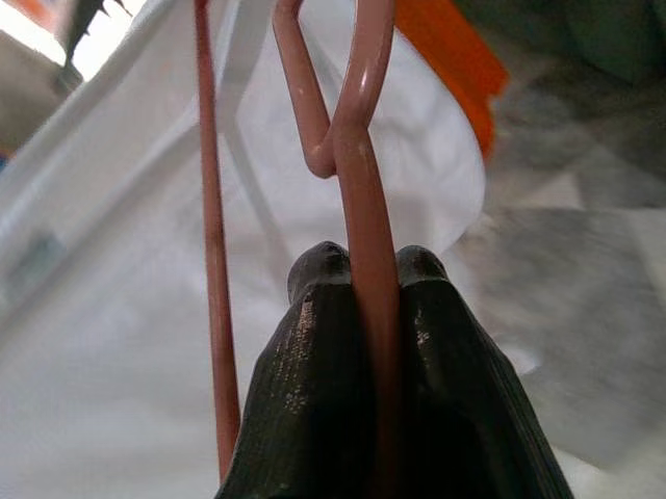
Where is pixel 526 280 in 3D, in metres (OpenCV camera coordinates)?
(0.388, 0.072, 0.847)

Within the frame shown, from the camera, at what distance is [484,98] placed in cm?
81.3

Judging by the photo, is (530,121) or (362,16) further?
(530,121)

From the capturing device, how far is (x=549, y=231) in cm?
85.1

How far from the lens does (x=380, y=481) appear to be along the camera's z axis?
0.061 m

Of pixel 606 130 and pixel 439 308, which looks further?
pixel 606 130

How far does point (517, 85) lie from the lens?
3.431 ft

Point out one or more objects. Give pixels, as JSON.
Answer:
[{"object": "smooth pink hanger", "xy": [354, 135]}]

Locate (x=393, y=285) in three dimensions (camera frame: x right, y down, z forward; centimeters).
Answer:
(1.0, 0.7, 7.0)

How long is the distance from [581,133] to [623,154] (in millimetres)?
95

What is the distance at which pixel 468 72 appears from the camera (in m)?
0.791

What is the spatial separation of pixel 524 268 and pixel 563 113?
36.3cm

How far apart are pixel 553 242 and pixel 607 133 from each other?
249 mm

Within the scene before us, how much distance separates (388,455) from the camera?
0.062m

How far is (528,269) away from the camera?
0.851 meters

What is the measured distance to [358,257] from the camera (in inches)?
2.85

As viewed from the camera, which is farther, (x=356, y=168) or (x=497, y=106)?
(x=497, y=106)

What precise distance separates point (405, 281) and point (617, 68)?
93.0cm
